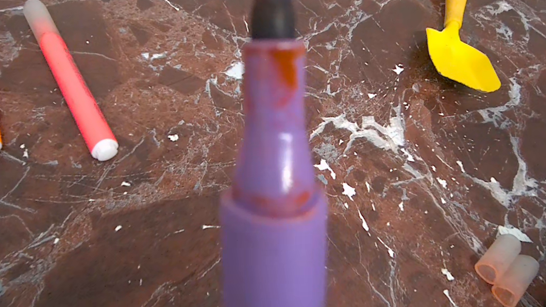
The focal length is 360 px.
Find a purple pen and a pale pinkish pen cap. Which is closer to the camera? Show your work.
Purple pen: pixel (273, 204), depth ~ 4.4 cm
Pale pinkish pen cap: pixel (506, 247), depth ~ 25.1 cm
Depths: 4.4 < 25.1
Closer to the camera: purple pen
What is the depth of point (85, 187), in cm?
21.2
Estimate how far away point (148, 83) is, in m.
0.26
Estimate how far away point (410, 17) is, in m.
0.40
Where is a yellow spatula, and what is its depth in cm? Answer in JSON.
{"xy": [460, 63], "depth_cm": 35.7}
